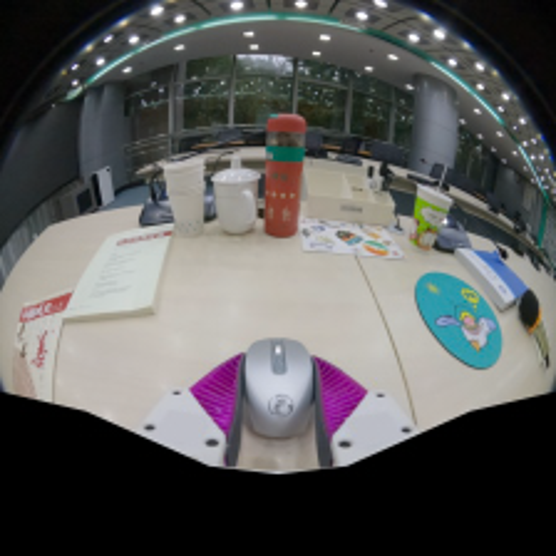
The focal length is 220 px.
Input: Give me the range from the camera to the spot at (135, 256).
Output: 31.7 centimetres.
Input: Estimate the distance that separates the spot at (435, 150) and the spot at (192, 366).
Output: 441.6 centimetres.
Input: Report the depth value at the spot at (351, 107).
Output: 373.9 centimetres.
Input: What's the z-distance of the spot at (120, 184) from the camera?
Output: 359.6 centimetres.
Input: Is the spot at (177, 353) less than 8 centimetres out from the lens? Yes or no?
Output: No.
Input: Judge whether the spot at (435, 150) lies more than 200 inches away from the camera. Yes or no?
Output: No.
